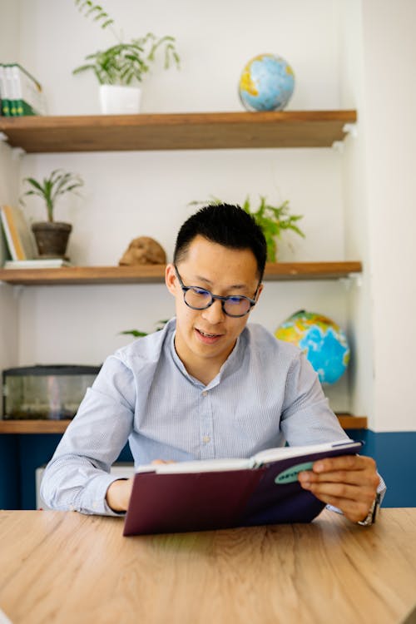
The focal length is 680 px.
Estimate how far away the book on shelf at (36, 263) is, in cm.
282.6
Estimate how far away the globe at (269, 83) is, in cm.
279.7
